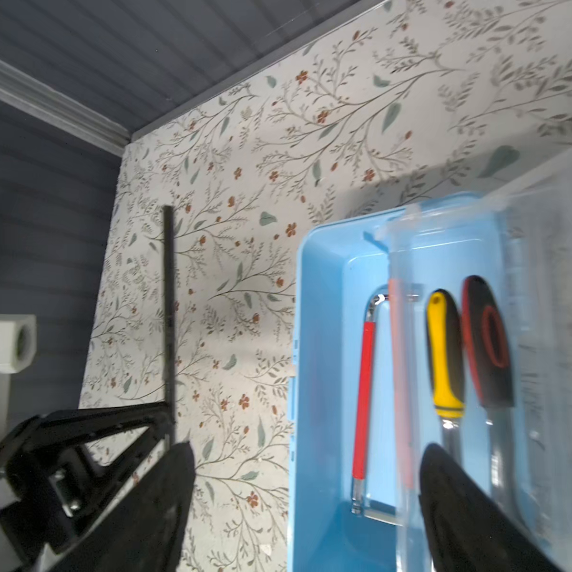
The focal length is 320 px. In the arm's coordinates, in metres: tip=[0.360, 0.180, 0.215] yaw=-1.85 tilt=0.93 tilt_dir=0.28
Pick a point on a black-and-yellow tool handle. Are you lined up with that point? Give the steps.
Black-and-yellow tool handle: at (444, 346)
Going straight down, the gripper lands at: (424, 418)
Error right in the image ≈ 0.019 m
Error up in the image ≈ 0.038 m
Image right, in the arm's axes = (cos(yaw), sin(yaw)) = (cos(-1.85), sin(-1.85)) = (-0.276, -0.961)
Image up, in the arm's axes = (-sin(yaw), cos(yaw)) = (0.961, -0.276)
Move = error right × image right + error up × image up = 0.019 × (-0.276, -0.961) + 0.038 × (0.961, -0.276) = (0.031, -0.029) m
Goal = tip + move = (0.360, 0.180) + (0.031, -0.029) = (0.391, 0.151) m
Distance to move = √(0.031² + (-0.029)²) = 0.042 m
Lined up (within 0.02 m)? 0.042 ≥ 0.02, so no
